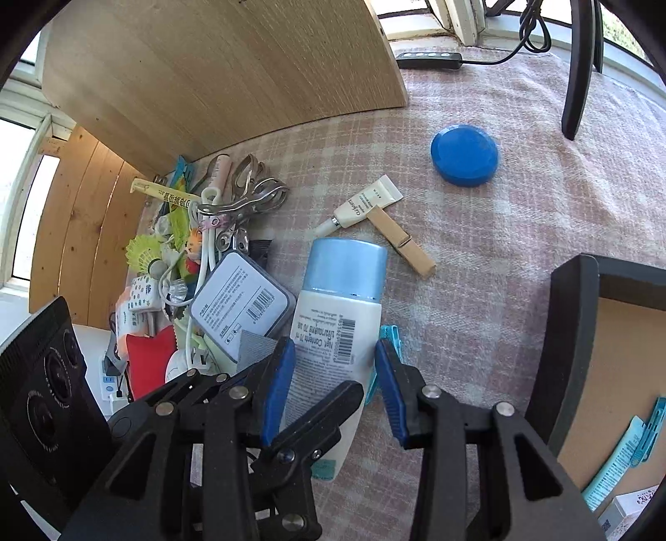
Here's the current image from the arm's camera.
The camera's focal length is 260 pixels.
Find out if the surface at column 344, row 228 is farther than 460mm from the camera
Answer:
No.
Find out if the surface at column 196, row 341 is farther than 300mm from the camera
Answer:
No.
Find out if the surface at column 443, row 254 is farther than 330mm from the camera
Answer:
No.
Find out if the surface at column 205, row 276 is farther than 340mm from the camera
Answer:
No.
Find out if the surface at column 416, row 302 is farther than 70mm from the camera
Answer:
Yes.
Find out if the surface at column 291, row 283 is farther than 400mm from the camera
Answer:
No.
